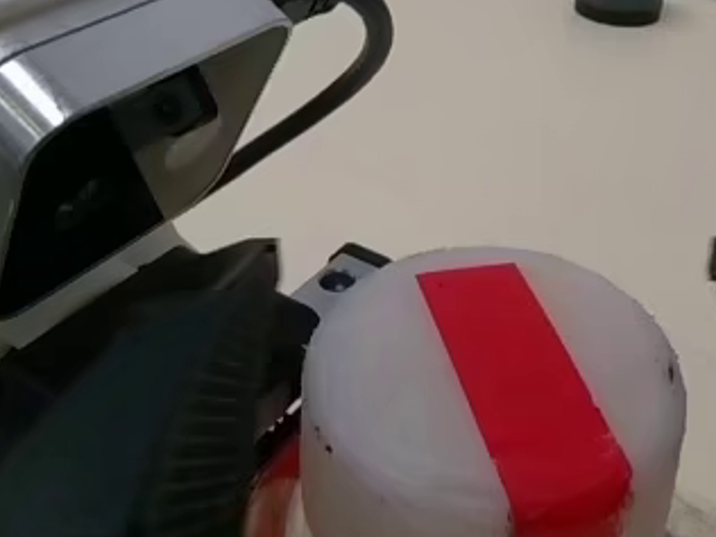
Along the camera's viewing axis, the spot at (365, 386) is 9.4cm out.
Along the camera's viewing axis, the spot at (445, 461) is 8.6cm out.
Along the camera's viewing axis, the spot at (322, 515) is 9.6cm out.
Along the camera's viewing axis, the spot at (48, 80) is 10.2cm out.
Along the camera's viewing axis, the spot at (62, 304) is 15.2cm out.
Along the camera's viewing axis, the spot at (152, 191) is 13.7cm out.
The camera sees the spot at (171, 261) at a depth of 16.1cm.
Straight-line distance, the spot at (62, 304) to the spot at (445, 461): 8.8cm.
